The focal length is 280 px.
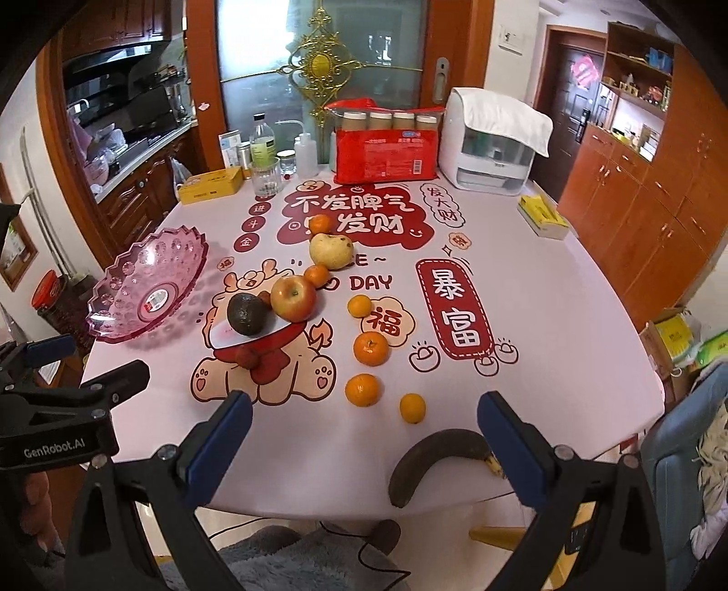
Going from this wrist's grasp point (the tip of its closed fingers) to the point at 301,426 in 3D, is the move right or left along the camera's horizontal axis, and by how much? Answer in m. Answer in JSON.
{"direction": "left", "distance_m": 0.076}

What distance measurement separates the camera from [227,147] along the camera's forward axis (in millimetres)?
653

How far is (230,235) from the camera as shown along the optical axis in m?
0.53

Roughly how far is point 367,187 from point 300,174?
0.20 metres

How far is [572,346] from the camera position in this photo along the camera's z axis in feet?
1.25

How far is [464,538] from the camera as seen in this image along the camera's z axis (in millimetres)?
749

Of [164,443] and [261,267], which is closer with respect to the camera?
[164,443]

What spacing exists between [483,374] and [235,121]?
921 mm

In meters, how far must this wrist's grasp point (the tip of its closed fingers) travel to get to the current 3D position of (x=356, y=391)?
0.18

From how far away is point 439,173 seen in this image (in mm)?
755

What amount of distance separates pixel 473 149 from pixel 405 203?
24.8 cm

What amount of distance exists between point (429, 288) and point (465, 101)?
0.48 meters

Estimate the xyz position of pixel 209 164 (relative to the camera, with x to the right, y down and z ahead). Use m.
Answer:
(-0.503, -0.480, 0.705)

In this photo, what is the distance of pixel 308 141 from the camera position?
62.6cm

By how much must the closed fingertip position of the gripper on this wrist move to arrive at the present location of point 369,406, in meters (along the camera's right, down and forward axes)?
(0.004, 0.076, 0.194)

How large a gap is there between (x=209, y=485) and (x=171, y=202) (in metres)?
2.08

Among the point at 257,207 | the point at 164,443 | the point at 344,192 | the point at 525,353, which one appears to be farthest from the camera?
the point at 344,192

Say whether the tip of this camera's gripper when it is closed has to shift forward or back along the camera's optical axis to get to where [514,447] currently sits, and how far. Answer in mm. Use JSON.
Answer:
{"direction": "back", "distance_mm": 51}

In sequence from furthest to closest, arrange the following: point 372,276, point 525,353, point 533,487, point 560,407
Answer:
1. point 372,276
2. point 525,353
3. point 560,407
4. point 533,487

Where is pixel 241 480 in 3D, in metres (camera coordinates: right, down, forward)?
(-0.141, 0.193, 0.255)

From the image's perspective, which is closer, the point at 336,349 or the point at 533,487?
the point at 533,487

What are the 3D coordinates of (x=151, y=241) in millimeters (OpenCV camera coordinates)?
(-436, -147, 432)

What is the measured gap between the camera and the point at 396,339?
0.39 metres

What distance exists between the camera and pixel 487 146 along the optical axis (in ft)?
1.90

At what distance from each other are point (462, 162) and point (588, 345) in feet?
1.72

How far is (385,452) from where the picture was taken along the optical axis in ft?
0.95

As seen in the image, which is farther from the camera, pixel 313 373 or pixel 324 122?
pixel 324 122
